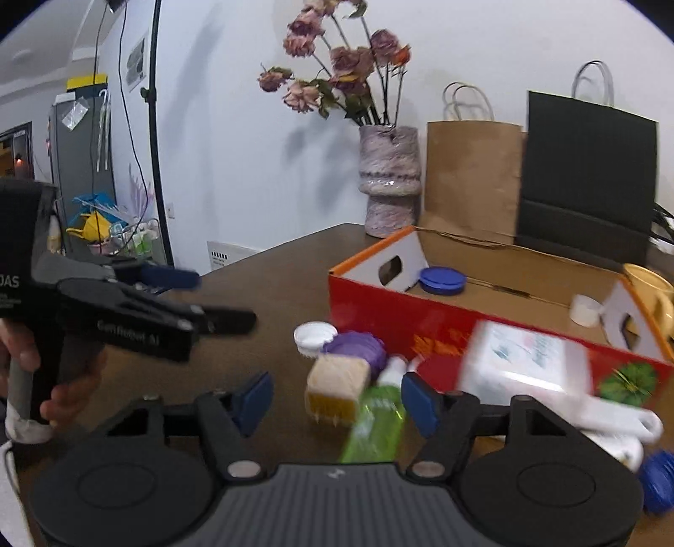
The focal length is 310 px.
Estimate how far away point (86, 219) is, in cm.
165.6
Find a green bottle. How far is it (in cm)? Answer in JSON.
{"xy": [374, 425], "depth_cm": 18.1}
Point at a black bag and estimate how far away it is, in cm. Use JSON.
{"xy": [585, 185], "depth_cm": 36.0}
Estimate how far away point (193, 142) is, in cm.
110.3
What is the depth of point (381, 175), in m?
0.575
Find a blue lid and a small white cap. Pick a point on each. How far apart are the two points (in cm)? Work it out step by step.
Blue lid: at (442, 279), depth ≈ 41.2 cm
Small white cap: at (583, 309), depth ≈ 31.2 cm
Difference in the image plane ≈ 17.6 cm
Depth difference = 41.2 - 31.2 = 10.0 cm
Distance = √(difference in the image plane² + depth difference²) = √(17.6² + 10.0²) = 20.2 cm
